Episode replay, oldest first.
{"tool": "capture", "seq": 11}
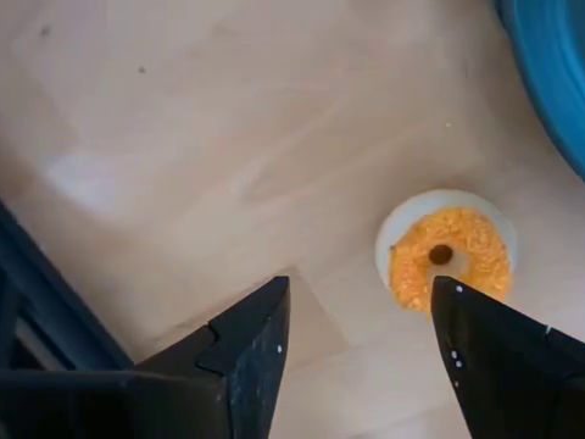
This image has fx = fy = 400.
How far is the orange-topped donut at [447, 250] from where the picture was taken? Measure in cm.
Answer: 13.8 cm, roughly.
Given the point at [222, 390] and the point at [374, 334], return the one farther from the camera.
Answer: The more distant is the point at [374, 334].
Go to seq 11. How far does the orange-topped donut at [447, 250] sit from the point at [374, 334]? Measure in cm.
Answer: It comes to 5.9 cm.
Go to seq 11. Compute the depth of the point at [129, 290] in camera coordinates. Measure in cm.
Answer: It's about 20.0 cm away.
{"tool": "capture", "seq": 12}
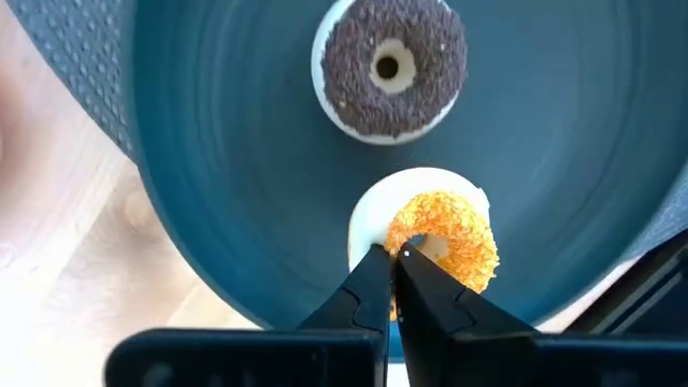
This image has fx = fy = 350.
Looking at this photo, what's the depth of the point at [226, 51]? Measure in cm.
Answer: 11.3 cm.
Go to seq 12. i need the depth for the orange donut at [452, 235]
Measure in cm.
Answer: Close to 10.3 cm.
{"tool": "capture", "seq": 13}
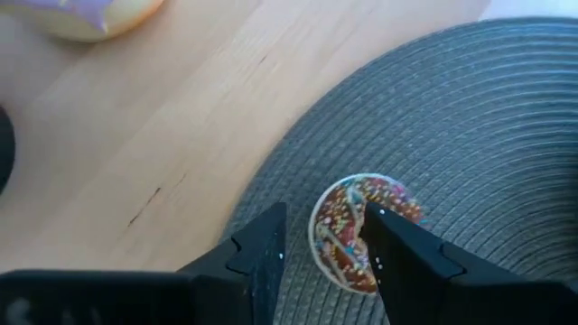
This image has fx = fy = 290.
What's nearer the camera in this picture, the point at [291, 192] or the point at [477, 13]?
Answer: The closer one is the point at [291, 192].
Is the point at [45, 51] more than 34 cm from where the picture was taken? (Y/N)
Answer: N
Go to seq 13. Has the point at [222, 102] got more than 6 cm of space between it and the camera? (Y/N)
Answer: Y
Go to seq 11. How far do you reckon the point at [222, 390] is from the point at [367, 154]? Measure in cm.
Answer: 11.2 cm or so.
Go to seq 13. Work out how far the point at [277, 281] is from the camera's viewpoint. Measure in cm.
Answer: Around 9.0 cm.
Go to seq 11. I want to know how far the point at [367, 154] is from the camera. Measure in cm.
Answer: Maybe 15.0 cm.
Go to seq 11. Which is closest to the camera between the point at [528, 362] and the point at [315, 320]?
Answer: The point at [528, 362], it seems.
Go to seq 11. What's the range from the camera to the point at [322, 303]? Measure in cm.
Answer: 17.7 cm.
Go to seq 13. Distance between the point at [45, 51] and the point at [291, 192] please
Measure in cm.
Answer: Around 13.7 cm.
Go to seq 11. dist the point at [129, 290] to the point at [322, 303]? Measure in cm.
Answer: Straight line: 9.8 cm.
